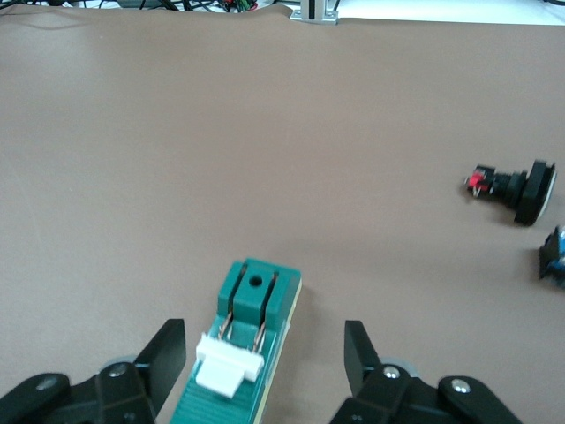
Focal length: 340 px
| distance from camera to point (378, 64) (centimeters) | 48.8 |
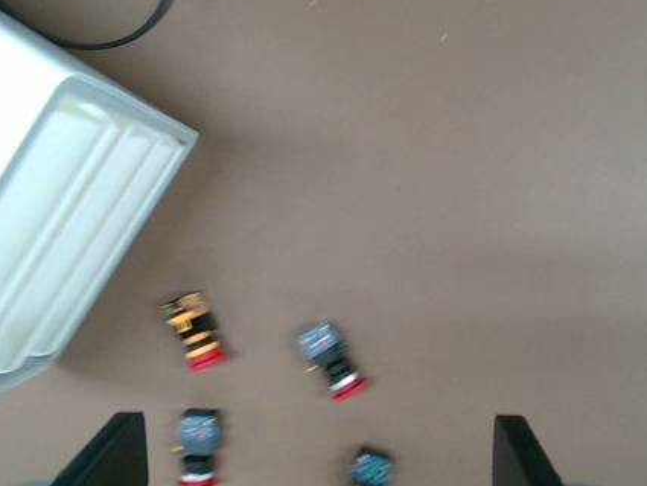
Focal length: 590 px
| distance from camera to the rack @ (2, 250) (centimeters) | 39.3 |
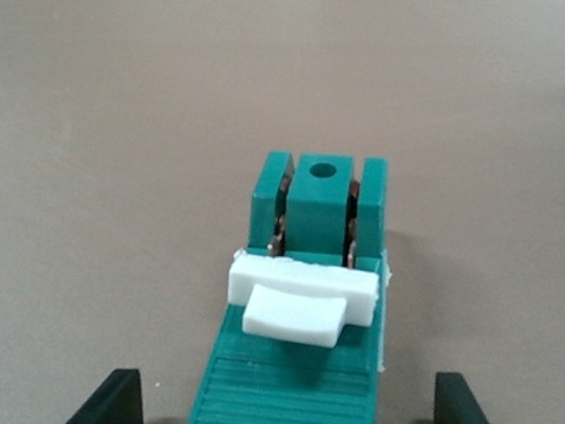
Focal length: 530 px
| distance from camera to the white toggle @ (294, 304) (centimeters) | 12.9 |
